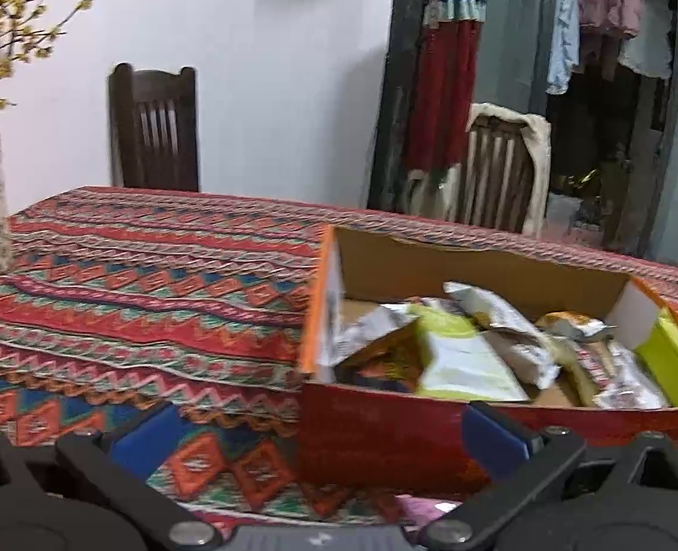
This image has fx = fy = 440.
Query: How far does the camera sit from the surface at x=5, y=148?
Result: 482 mm
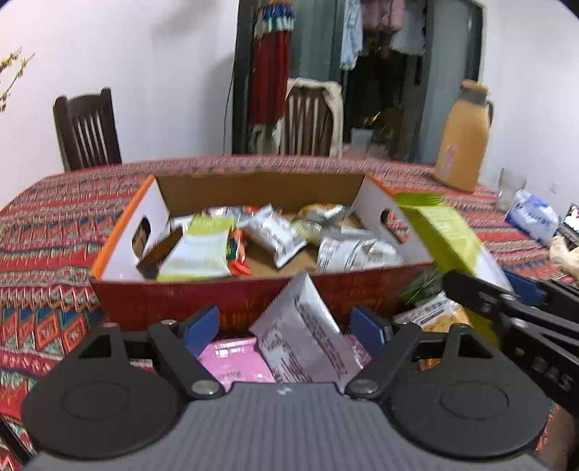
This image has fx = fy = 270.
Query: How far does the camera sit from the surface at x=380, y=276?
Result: 210 mm
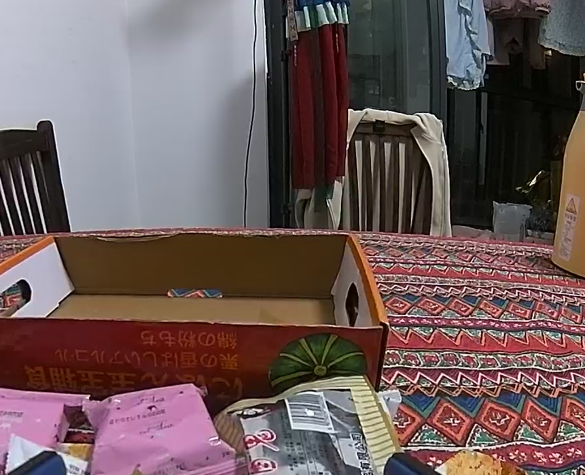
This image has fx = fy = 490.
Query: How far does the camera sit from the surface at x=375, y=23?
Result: 2086 mm
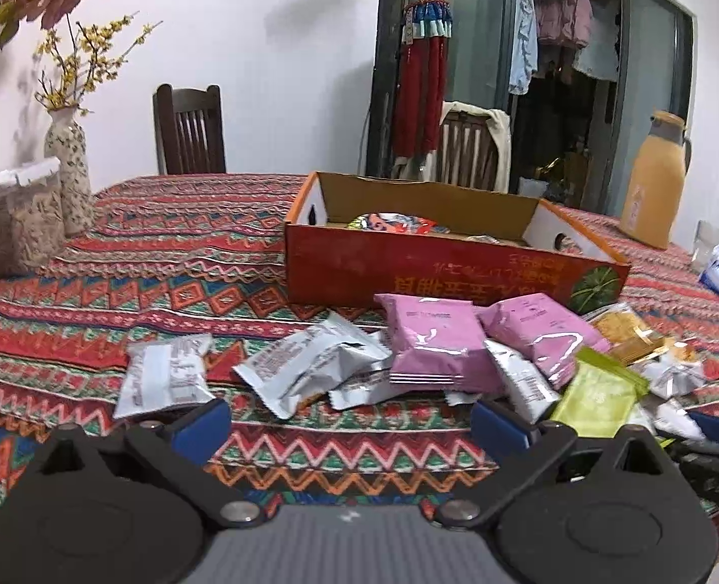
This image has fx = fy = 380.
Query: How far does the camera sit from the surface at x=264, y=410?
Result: 210 mm
